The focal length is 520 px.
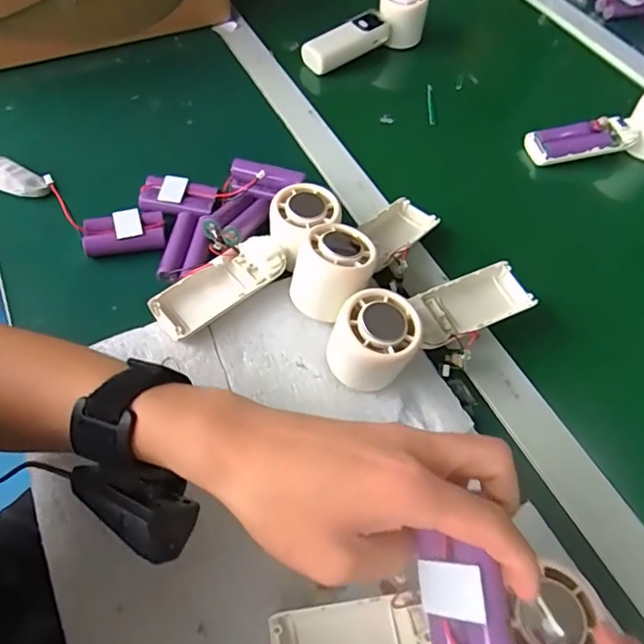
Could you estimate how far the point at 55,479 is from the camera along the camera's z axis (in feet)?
1.088

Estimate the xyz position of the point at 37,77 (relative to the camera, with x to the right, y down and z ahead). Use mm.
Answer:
(-306, -264, 538)

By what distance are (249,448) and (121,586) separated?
0.484ft

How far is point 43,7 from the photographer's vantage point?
19.76 inches

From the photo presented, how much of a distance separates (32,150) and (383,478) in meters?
0.472

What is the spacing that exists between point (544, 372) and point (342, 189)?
33.5 centimetres

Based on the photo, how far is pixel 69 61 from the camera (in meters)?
0.560

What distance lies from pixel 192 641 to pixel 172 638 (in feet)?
0.035

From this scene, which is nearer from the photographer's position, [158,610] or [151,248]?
[158,610]

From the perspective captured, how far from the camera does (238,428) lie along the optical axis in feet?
0.777

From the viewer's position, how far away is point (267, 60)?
60.7 centimetres

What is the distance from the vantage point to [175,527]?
10.36 inches

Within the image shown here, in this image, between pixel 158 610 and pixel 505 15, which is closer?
pixel 158 610

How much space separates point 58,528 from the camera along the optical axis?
317 millimetres

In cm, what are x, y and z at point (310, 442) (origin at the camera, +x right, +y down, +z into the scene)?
(-0.5, 5.1, 22.5)

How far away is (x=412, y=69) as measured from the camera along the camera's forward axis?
671 millimetres

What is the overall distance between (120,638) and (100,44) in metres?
0.577

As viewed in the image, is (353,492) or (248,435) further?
(248,435)

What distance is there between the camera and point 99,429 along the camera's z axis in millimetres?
241

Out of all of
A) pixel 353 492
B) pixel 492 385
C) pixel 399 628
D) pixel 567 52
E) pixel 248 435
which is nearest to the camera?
pixel 353 492

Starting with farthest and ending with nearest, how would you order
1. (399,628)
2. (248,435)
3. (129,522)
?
(399,628) > (129,522) > (248,435)

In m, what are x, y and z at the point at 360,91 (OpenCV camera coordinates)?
(0.051, -0.306, 0.685)

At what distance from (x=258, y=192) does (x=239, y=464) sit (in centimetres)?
29.6
